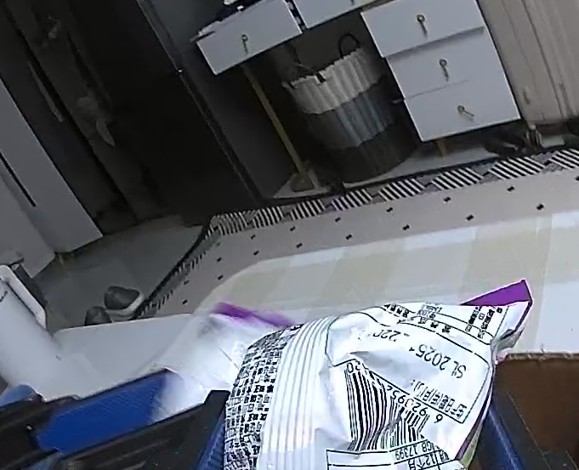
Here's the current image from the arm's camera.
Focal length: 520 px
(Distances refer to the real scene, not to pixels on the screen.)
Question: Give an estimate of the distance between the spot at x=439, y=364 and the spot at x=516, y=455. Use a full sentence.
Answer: Measured point to point, the spot at x=439, y=364 and the spot at x=516, y=455 are 3.3 cm apart.

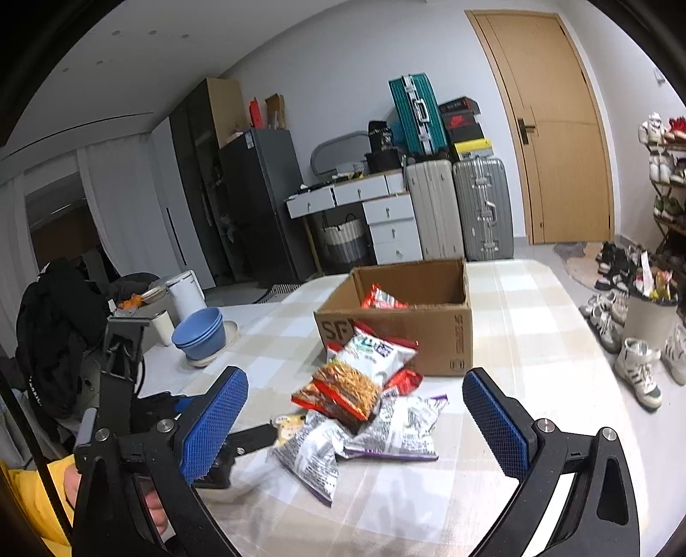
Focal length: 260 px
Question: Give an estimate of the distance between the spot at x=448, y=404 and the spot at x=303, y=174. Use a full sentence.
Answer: Measured point to point, the spot at x=448, y=404 and the spot at x=303, y=174 are 283.4 cm apart.

